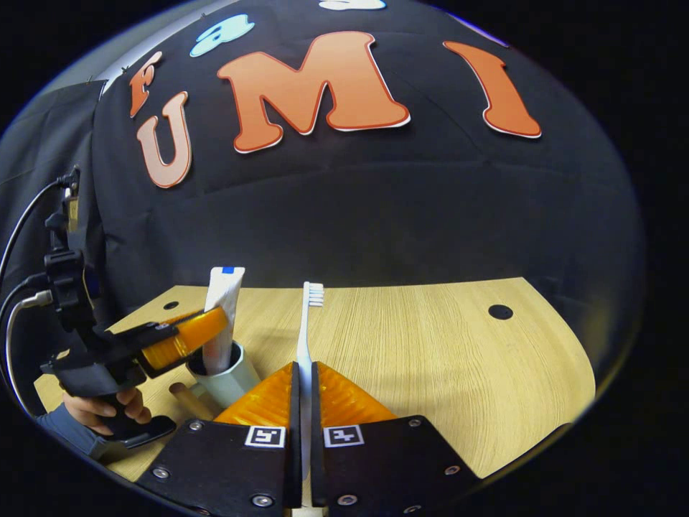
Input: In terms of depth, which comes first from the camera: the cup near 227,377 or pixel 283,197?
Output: The cup near 227,377.
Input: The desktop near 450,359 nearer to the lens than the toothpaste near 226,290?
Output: No.
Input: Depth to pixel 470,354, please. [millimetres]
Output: 259 millimetres.
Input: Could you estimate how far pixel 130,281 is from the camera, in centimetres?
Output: 66.7 centimetres.
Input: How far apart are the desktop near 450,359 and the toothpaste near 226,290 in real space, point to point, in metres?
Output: 0.292 metres.
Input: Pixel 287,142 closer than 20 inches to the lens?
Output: Yes.
